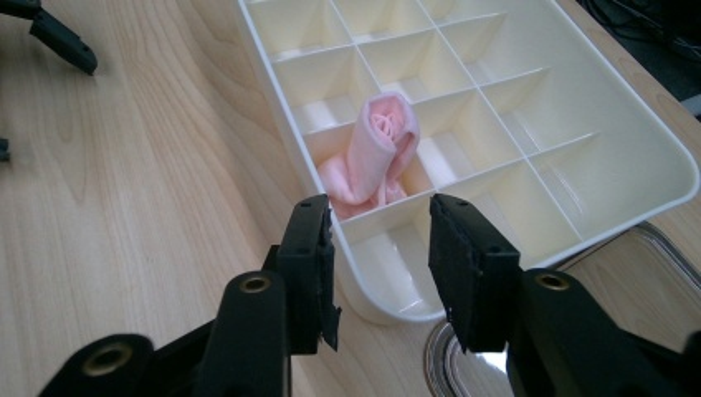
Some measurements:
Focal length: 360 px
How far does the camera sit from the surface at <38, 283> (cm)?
Relative to the camera, the surface at <38, 283> sits at a depth of 20.2 centimetres.
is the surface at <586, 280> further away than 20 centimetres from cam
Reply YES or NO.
YES
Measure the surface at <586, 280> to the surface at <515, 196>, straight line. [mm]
The vector from the surface at <586, 280> to the surface at <515, 196> has a length of 76 millimetres.
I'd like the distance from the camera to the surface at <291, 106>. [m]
In camera coordinates, the surface at <291, 106> has a depth of 0.269 metres.
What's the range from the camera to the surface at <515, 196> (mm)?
Measured from the camera, the surface at <515, 196> is 234 millimetres away.
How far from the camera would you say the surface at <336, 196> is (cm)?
Looking through the camera, the surface at <336, 196> is about 21.4 centimetres away.
